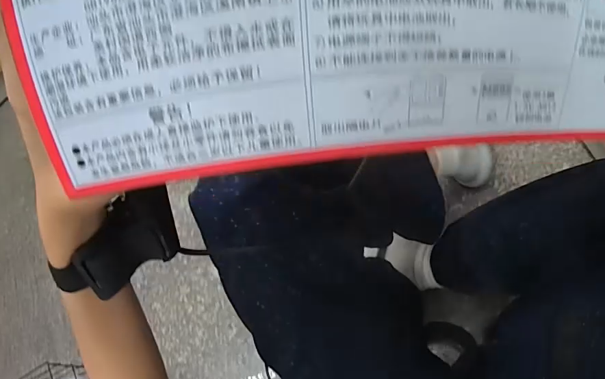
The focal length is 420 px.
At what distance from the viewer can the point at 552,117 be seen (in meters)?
0.120

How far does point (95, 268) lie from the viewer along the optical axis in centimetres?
21.5

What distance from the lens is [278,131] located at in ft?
0.397

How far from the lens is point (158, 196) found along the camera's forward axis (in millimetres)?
265

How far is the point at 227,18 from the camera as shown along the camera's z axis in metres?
0.100

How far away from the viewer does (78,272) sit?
21.2 cm

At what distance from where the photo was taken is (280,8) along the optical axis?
0.328 ft

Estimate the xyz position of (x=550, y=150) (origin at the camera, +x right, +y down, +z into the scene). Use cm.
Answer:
(43.8, -7.8, 65.5)

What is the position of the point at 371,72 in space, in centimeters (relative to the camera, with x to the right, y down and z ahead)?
(1.8, -3.2, 11.1)

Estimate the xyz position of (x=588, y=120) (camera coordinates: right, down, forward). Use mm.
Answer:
(97, -27, 119)

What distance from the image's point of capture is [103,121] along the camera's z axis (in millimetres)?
114

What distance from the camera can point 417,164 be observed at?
0.459 meters
